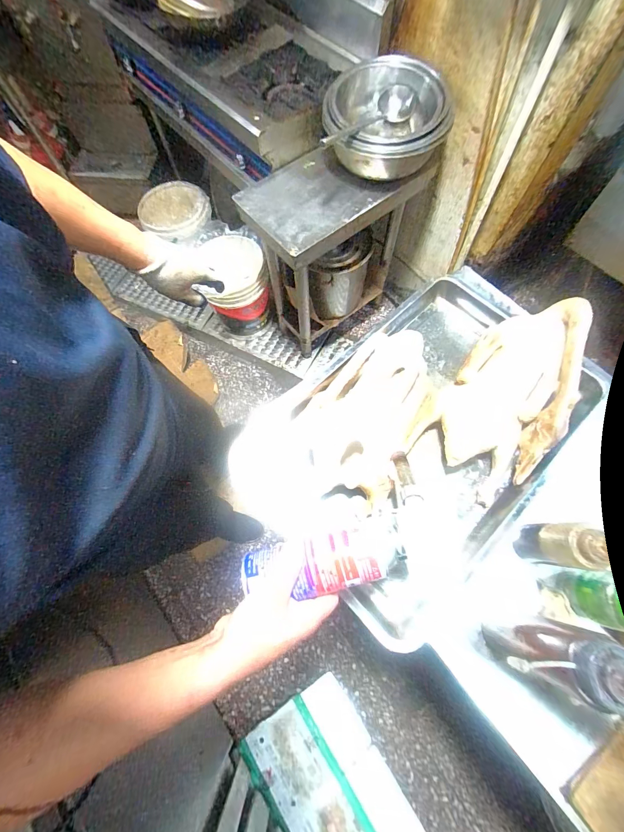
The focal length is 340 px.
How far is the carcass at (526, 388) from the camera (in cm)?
59.5
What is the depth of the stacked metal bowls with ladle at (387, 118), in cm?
98.5
